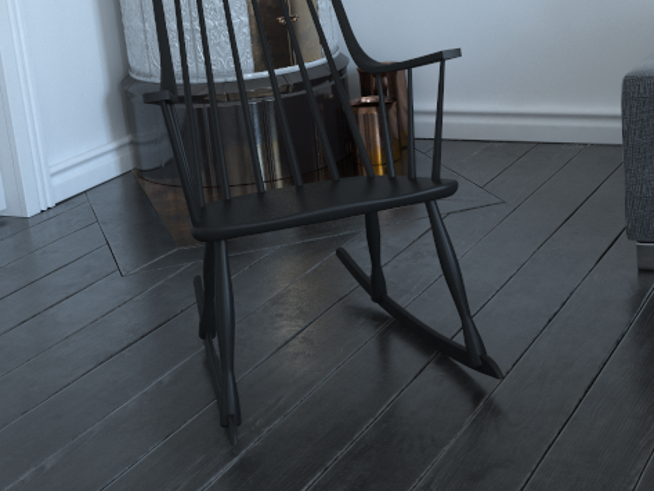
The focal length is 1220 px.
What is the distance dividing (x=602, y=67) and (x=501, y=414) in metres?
1.96

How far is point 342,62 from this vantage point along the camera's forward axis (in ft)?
13.4

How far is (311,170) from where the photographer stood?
400 centimetres

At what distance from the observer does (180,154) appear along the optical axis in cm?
224

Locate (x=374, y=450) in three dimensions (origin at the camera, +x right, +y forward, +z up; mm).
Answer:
(85, 2192, -360)

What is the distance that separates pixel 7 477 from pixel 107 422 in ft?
0.75

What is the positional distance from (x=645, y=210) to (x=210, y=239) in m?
1.11

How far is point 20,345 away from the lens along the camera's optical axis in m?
2.85

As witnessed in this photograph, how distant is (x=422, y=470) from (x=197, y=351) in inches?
29.8

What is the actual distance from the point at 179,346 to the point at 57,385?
0.27 metres

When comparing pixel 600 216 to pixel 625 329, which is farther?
pixel 600 216

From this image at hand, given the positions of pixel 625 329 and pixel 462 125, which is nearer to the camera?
pixel 625 329

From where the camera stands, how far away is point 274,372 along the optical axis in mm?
2549

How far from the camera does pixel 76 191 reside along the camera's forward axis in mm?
4026

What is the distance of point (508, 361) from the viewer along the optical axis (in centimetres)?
247

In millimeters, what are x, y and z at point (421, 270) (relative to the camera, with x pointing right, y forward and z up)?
(234, 3025, -61)

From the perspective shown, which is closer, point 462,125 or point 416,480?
point 416,480

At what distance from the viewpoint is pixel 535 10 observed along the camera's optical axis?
3951 millimetres

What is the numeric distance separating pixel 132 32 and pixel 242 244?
100cm

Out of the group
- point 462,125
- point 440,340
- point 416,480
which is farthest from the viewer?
point 462,125

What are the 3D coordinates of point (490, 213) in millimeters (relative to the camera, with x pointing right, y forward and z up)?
(458, 3400, 89)

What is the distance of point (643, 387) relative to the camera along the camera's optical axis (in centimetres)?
229

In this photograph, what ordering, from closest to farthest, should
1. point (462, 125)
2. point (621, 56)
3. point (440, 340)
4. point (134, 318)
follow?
point (440, 340) < point (134, 318) < point (621, 56) < point (462, 125)
